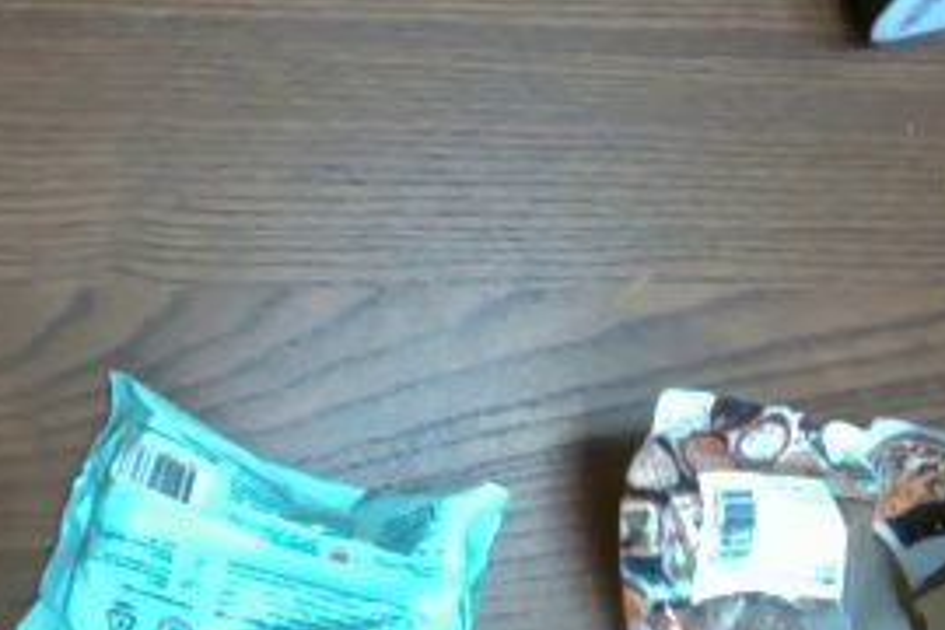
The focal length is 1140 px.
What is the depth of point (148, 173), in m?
0.36
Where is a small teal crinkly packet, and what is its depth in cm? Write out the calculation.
Location: (232, 561)
Endpoints: (67, 505), (469, 627)
Apparent size = √((469 − 67)² + (627 − 505)²) = 420 px
True size ≈ 12.6 cm
Depth = focal length × true size ÷ apparent size = 1140 × 12.6 ÷ 420 = 34.2 cm
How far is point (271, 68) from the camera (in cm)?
37.2
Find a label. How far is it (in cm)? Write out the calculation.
Location: (775, 533)
Endpoints: (770, 474), (770, 593)
Apparent size = 593 − 474 = 119 px
True size ≈ 3.7 cm
Depth = focal length × true size ÷ apparent size = 1140 × 3.7 ÷ 119 = 35.4 cm
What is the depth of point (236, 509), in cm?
33.0
